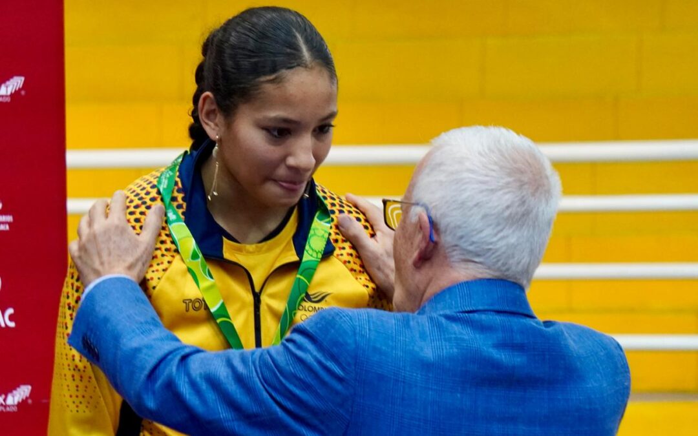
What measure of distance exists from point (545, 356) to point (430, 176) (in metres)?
0.33

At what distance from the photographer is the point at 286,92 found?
354 cm

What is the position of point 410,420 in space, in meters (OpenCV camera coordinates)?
(0.09, 0.29, 2.89)

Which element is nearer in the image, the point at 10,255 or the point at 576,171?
the point at 10,255

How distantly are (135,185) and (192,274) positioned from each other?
29 cm

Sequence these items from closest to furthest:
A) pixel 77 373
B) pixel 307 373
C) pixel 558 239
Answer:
pixel 307 373, pixel 77 373, pixel 558 239

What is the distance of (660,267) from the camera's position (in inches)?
245

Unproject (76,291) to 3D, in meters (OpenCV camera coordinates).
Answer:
(-0.49, 0.13, 3.60)

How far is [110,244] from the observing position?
3486mm

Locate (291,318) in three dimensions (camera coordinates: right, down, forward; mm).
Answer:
(-106, 187, 3697)

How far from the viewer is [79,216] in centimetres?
884

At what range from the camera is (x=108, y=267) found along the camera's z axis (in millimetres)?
3437

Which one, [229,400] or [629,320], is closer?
[229,400]

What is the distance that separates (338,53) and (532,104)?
0.92 metres

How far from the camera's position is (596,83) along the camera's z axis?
8930mm

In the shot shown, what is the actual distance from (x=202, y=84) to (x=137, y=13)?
559cm

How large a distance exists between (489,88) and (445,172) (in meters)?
6.05

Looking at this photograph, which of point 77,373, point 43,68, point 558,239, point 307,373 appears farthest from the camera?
point 558,239

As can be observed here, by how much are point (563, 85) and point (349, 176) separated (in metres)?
1.05

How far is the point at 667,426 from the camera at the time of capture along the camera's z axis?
7187 millimetres

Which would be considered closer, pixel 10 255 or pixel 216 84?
pixel 216 84

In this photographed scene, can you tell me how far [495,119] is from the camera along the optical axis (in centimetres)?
891

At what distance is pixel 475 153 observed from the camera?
9.91 ft
